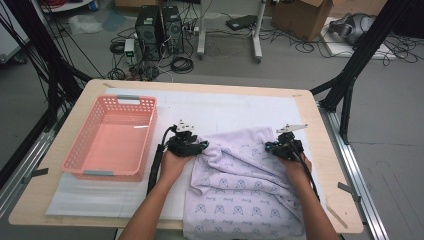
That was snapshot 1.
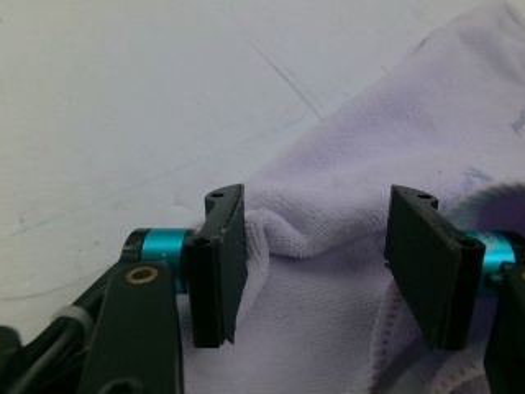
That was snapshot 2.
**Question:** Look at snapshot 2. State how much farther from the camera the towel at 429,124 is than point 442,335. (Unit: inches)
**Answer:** 4.0 in.

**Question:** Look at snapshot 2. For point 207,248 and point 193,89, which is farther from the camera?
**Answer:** Point 193,89 is the farther one.

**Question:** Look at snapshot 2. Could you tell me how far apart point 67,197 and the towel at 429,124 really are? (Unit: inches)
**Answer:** I get 6.3 in.

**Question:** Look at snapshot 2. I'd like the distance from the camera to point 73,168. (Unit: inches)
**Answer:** It's 5.1 in away.

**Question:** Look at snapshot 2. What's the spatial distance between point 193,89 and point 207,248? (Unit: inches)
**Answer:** Straight line: 4.4 in.

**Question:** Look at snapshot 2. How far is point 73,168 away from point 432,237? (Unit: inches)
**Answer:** About 4.7 in.

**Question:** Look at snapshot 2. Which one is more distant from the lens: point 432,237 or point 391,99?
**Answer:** That's point 391,99.

